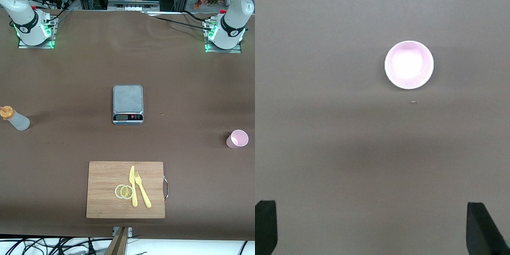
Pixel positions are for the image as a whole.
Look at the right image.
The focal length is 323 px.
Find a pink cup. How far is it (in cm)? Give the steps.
Pixel: (410, 64)
Edges: (384, 65), (433, 65)
Size in pixels = 433 − 384 = 49 px
Physical size ≈ 8.6 cm
Depth = focal length × physical size / size in pixels = 323 × 8.6 / 49 = 56.7 cm
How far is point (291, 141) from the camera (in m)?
0.607
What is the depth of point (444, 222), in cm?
63.6
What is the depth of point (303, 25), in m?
0.573
